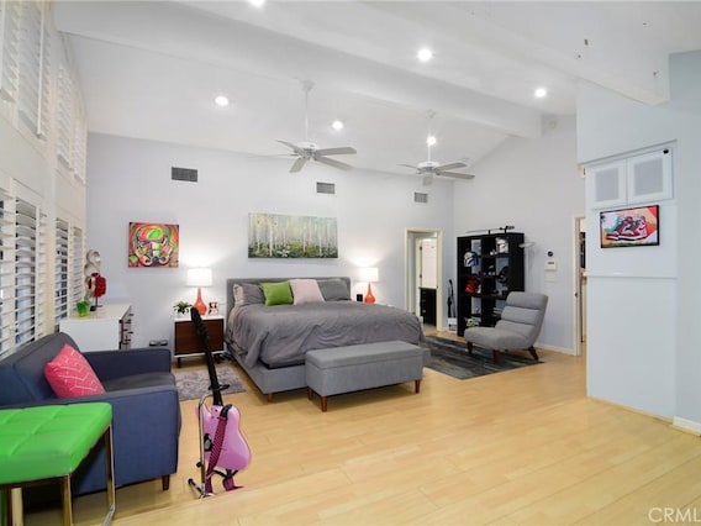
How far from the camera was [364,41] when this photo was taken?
11.1 feet

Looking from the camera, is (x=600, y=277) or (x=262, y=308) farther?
(x=262, y=308)

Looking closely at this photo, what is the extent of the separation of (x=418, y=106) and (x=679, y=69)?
8.36ft

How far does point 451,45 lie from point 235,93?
103 inches

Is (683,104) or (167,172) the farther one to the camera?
(167,172)

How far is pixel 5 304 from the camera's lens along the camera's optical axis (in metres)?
2.21

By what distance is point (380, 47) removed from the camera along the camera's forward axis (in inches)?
137

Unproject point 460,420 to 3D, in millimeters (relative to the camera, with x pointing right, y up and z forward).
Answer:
(951, -1350, 3247)

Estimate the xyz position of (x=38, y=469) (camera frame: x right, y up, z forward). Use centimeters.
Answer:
(-107, -71, 136)

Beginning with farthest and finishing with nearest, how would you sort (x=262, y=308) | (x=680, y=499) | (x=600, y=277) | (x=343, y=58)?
(x=262, y=308) → (x=343, y=58) → (x=600, y=277) → (x=680, y=499)

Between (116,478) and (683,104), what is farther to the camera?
(683,104)

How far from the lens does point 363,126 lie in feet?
18.8

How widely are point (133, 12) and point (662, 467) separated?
203 inches

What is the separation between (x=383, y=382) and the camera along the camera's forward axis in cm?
376

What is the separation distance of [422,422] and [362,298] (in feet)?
12.4

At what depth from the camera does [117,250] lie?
5.42m

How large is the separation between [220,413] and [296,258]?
441 centimetres

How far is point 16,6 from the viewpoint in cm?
223

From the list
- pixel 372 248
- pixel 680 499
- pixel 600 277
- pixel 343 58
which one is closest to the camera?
pixel 680 499

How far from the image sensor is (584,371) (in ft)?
15.7

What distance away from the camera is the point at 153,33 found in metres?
3.41

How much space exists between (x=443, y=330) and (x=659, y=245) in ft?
16.5

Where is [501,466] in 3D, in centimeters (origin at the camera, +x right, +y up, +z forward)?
(93, -125, 232)
